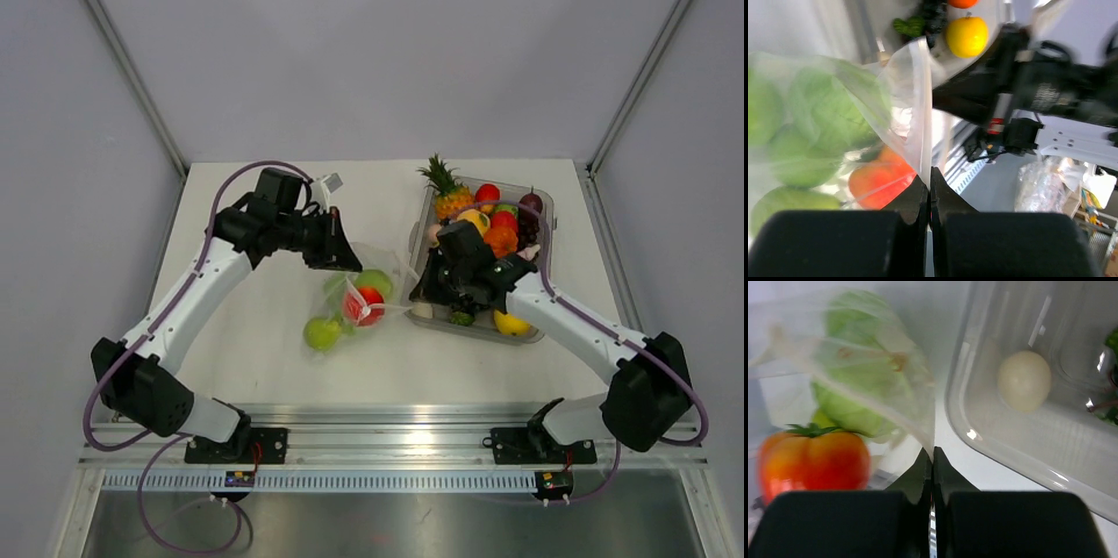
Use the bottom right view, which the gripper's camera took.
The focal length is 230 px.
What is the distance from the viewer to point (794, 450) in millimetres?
161

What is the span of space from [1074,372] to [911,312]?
0.206m

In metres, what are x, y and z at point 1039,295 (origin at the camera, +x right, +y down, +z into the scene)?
(0.100, -0.121, 0.214)

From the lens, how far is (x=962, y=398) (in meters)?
0.292

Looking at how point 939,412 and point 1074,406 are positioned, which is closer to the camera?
point 1074,406

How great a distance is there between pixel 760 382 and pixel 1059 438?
2.302 ft

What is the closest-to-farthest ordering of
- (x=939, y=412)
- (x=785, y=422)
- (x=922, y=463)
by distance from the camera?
(x=922, y=463), (x=939, y=412), (x=785, y=422)

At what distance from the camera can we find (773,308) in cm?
44.1

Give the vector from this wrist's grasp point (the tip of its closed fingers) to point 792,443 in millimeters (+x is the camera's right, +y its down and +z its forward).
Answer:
(-105, -3, 17)

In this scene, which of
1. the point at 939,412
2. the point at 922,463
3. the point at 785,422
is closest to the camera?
the point at 922,463

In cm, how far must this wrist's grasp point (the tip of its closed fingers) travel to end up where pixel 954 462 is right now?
19.0

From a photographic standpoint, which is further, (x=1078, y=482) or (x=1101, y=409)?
(x=1078, y=482)

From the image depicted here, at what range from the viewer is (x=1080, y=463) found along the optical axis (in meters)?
0.240

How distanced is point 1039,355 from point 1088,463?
12.8cm

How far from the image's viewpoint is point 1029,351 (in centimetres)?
23.4

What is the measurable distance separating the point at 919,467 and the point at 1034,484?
0.728 feet

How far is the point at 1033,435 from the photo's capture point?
0.259 meters

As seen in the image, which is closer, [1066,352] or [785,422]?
[1066,352]

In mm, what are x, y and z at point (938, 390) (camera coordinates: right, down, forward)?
(3, -42, 308)

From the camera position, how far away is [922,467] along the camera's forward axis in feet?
0.343

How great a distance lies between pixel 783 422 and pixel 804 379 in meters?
0.202

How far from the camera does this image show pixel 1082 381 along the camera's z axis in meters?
0.217

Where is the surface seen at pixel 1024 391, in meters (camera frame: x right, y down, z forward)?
(0.082, -0.028, 0.208)

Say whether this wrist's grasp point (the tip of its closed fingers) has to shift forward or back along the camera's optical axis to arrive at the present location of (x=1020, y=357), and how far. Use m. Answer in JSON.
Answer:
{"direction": "forward", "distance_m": 0.062}

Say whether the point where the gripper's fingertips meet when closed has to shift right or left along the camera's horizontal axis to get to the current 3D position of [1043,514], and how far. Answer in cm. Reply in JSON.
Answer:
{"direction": "right", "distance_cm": 1.7}

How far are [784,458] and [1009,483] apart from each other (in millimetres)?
251

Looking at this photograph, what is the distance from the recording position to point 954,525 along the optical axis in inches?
1.27
